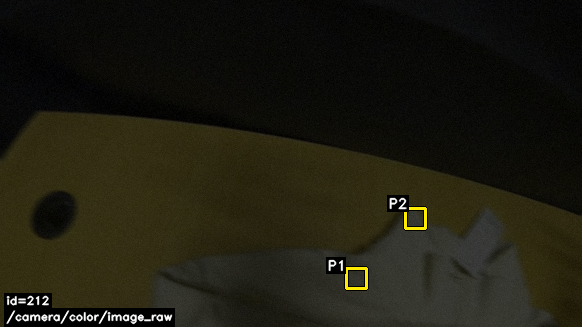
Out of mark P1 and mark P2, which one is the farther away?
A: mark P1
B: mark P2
B

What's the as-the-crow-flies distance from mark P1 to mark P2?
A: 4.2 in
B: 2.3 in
A

